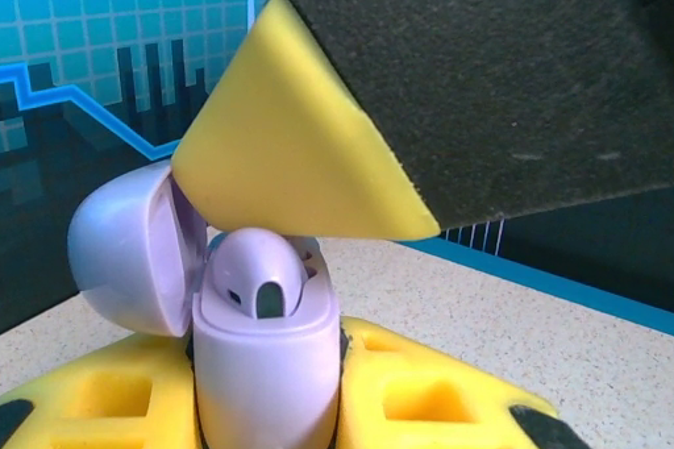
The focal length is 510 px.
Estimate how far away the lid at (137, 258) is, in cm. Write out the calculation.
Physical size ≈ 2.4 cm
Edges: (137, 170), (137, 331)
Size in the image = 331 − 170 = 161 px
Depth = focal length × physical size / size in the image = 510 × 2.4 / 161 = 7.6 cm
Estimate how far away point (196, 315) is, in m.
0.07
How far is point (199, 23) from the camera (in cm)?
71.7
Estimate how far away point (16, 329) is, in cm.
58.6
